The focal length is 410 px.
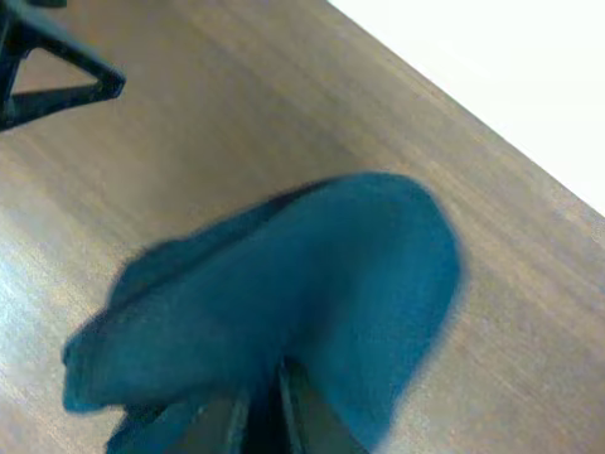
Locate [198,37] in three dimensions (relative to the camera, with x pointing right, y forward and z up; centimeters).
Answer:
(-13.3, 51.1, 24.3)

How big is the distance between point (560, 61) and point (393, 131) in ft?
0.57

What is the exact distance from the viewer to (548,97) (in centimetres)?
45.6

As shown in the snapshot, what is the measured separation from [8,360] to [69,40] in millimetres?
356

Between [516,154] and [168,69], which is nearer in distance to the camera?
[168,69]

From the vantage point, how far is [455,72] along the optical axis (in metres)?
0.51

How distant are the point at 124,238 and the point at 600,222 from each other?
0.56m

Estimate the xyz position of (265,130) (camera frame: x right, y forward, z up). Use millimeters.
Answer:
(-46, 491, 116)

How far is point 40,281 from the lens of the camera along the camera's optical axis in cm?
41.0

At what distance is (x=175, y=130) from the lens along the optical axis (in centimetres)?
47.5

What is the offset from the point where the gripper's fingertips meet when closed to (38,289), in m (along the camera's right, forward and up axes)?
(-0.271, 0.314, -0.032)

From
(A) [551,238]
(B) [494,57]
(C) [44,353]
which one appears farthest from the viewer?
(A) [551,238]

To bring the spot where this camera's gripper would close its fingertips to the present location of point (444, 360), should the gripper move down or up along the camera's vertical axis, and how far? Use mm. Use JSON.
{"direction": "down", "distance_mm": 109}

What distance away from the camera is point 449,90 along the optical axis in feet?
1.75

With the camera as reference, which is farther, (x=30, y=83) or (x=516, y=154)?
(x=516, y=154)

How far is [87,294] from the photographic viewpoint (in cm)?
41.5

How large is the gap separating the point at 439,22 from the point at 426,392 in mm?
406

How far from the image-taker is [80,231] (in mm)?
429

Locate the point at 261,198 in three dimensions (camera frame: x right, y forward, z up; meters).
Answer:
(-0.048, 0.470, 0.033)

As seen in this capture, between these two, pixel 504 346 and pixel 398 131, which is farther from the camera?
pixel 398 131

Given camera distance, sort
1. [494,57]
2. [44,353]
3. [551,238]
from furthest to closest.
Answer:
[551,238] → [494,57] → [44,353]

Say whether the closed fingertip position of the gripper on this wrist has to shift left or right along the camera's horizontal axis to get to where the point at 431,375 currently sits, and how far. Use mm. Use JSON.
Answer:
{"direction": "right", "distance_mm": 145}

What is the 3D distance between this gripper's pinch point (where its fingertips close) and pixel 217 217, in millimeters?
375

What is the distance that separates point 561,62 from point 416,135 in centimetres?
15.7

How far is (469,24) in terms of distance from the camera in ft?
1.48

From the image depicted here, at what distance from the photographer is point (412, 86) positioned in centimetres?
53.5

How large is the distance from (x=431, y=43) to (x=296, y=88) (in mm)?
167
